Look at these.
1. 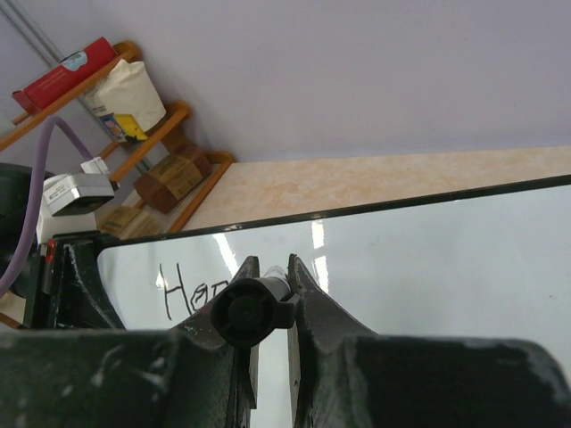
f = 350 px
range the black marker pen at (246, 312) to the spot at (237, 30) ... 22.9 inches
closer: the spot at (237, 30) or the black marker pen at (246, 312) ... the black marker pen at (246, 312)
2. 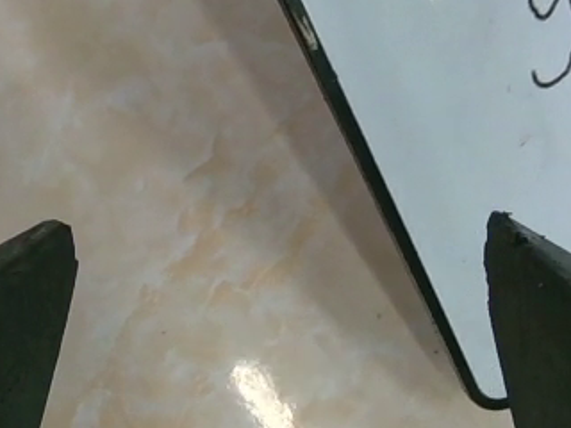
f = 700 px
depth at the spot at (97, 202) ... 13.3 inches
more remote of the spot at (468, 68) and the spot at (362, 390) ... the spot at (362, 390)
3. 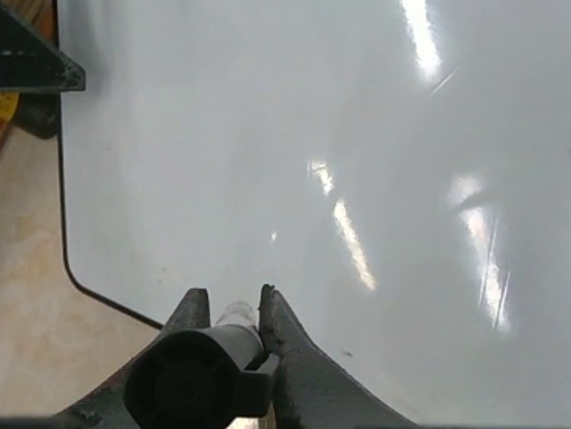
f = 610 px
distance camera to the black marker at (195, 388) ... 3.2 inches
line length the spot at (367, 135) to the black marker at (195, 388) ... 8.8 inches
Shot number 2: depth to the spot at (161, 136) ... 13.6 inches
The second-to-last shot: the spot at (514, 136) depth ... 10.4 inches
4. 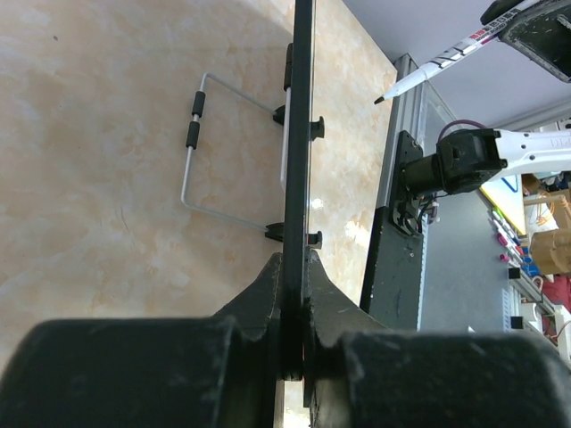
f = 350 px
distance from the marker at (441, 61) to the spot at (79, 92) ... 11.0 inches
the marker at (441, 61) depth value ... 8.7 inches
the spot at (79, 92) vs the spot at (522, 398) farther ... the spot at (79, 92)
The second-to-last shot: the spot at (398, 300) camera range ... 11.9 inches
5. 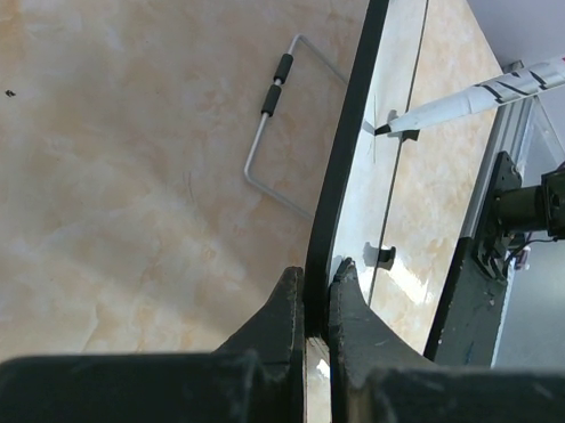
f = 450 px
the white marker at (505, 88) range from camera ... 6.3 inches
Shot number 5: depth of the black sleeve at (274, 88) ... 14.6 inches
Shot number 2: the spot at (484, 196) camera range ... 10.6 inches
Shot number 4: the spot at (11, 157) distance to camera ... 9.6 inches
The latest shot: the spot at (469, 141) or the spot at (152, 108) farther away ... the spot at (469, 141)
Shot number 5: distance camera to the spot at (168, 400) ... 1.5 inches
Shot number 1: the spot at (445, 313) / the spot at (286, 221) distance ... 4.8 inches
